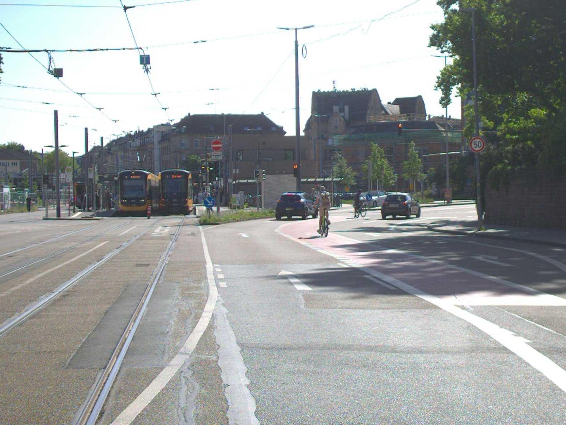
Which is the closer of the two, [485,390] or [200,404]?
[200,404]

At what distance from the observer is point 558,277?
845 inches

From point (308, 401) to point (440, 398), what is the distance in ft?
3.55

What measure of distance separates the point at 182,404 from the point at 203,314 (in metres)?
6.47

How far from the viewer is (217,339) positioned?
497 inches

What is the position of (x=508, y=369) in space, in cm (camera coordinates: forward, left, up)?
(1062, -197, -136)

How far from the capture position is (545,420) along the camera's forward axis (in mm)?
8394

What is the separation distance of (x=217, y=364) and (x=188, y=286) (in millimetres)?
8935

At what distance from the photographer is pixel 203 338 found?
12564 mm

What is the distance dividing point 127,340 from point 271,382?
3.15 m

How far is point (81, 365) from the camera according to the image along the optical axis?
10826 mm

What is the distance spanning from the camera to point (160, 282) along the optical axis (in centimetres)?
2093

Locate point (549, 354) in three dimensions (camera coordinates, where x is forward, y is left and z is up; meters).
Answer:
(11.73, -2.58, -1.37)

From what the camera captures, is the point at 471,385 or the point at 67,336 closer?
the point at 471,385

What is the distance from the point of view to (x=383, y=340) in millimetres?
12418

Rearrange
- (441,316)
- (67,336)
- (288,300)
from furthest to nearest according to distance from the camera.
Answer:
1. (288,300)
2. (441,316)
3. (67,336)

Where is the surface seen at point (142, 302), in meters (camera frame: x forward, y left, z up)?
(17.13, 1.98, -1.26)

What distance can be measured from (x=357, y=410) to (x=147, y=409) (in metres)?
1.48

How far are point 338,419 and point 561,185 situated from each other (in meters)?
38.3

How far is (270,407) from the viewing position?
8.58 m

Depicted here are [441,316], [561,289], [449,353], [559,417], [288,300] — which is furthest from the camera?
[561,289]

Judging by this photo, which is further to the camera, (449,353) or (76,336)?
(76,336)

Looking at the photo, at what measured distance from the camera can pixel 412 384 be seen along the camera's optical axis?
9.77 metres
